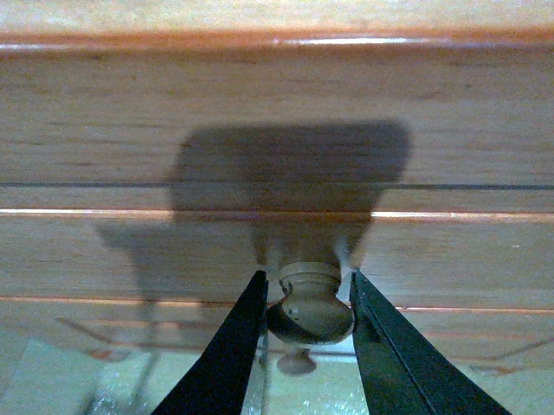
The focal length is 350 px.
Prompt: which one closer to camera, the surface at x=145, y=96 or the surface at x=473, y=243? Answer in JSON.
Response: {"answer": "surface at x=145, y=96"}

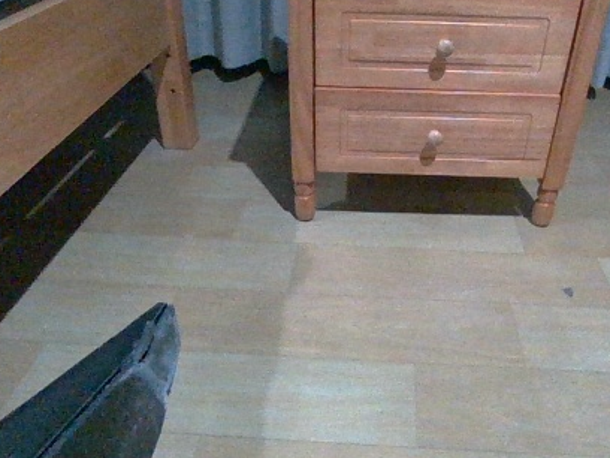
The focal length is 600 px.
Prompt: which one closer to camera, the surface at x=292, y=77 or the surface at x=3, y=11? Answer in JSON.
Response: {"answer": "surface at x=3, y=11"}

